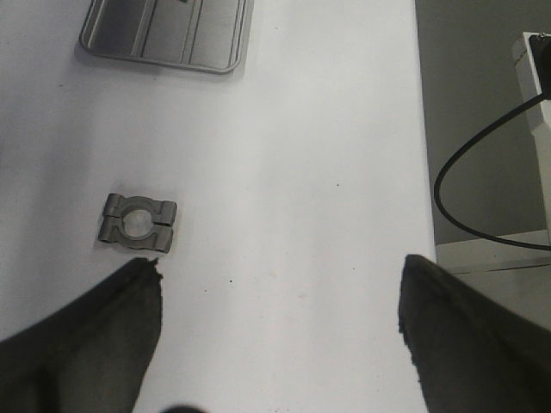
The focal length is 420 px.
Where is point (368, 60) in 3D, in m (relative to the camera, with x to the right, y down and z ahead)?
(0.091, -0.126, 0.420)

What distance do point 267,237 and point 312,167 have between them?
0.246ft

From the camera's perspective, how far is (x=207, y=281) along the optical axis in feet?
1.049

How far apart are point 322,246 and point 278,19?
23.8 centimetres

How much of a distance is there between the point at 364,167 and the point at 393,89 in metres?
0.093

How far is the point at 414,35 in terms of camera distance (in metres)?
0.439

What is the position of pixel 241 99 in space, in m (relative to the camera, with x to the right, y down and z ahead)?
(-0.032, -0.081, 0.387)

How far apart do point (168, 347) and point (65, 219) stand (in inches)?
4.94

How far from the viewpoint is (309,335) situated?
0.313 metres

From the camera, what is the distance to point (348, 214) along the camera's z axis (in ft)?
1.160

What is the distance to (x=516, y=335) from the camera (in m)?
0.070

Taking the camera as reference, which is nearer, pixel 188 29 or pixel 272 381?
pixel 272 381

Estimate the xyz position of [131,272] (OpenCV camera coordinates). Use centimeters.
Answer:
(-3.4, 2.0, 10.0)

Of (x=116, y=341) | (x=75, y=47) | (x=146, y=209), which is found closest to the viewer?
(x=116, y=341)

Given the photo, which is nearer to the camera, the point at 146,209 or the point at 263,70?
the point at 146,209

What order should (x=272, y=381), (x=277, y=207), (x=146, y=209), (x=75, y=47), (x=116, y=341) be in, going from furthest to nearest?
(x=75, y=47) → (x=277, y=207) → (x=146, y=209) → (x=272, y=381) → (x=116, y=341)

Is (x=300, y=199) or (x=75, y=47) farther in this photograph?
(x=75, y=47)

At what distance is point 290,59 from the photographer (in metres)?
0.410

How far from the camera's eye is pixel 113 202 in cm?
32.4

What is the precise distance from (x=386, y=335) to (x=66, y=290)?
23.7cm

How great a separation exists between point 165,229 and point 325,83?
203mm

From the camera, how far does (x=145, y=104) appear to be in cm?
37.4

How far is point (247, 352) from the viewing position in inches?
11.96
